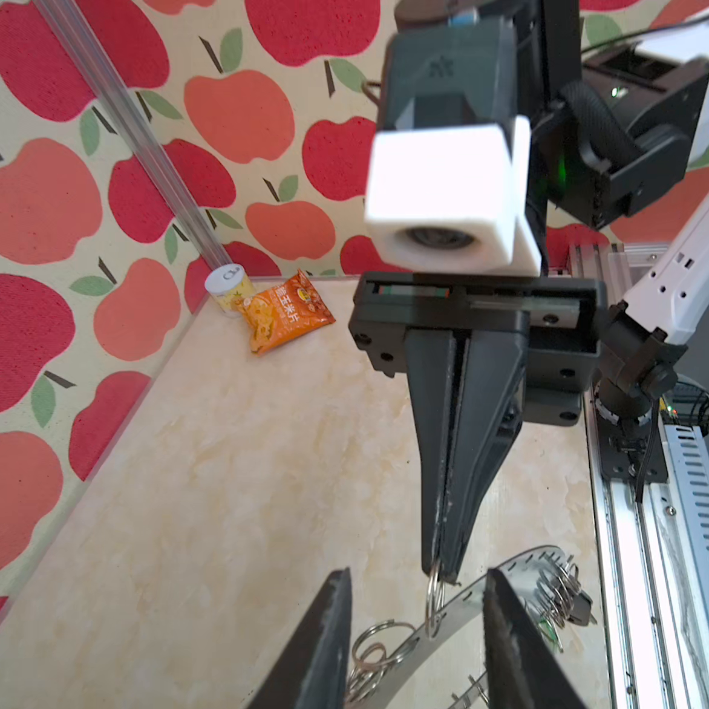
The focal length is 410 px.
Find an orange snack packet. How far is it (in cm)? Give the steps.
Position in the image: (285, 311)
Endpoints: (250, 325), (319, 295)
Span in the image = sqrt((319 - 250)^2 + (325 - 295)^2) = 75 px
Physical span: about 12.6 cm
Depth = focal length * physical span / span in the image = 410 * 12.6 / 75 = 68.9 cm
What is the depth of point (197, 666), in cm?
43.6
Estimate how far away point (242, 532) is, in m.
0.52
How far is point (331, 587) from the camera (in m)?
0.09
